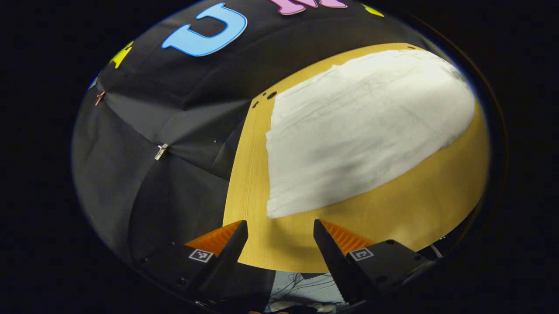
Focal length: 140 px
additional distance the surface at x=188, y=114 beyond the surface at x=161, y=189 = 10.7 centimetres
the surface at x=200, y=90–the surface at x=215, y=188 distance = 56.7 centimetres
the surface at x=200, y=90 depth estimate = 50.1 centimetres
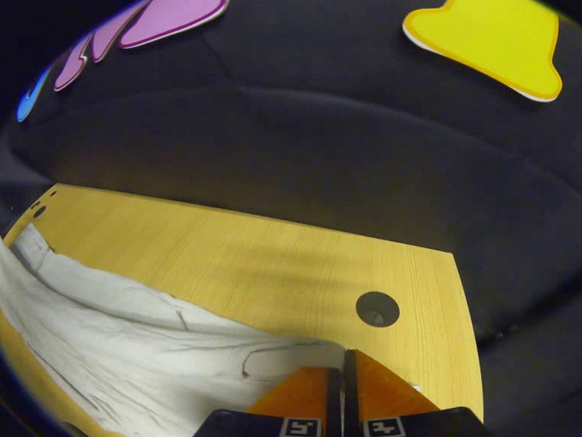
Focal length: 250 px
additional distance the surface at x=137, y=184 beyond the table @ x=245, y=262 = 4.7 centimetres
the table @ x=245, y=262–the surface at x=312, y=75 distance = 25.1 centimetres
the surface at x=527, y=338 depth estimate = 24.1 centimetres
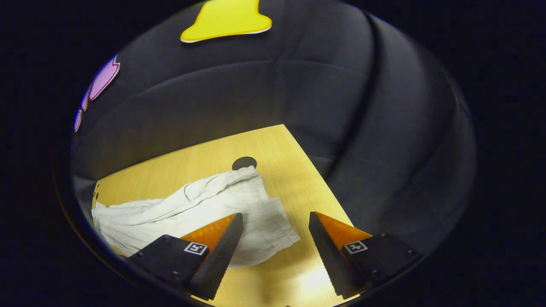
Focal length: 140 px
additional distance the desk @ x=273, y=149 beyond the trousers @ x=192, y=208 = 13.1 centimetres
the trousers @ x=192, y=208–the desk @ x=273, y=149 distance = 21.8 centimetres
the surface at x=296, y=77 depth estimate = 26.6 centimetres
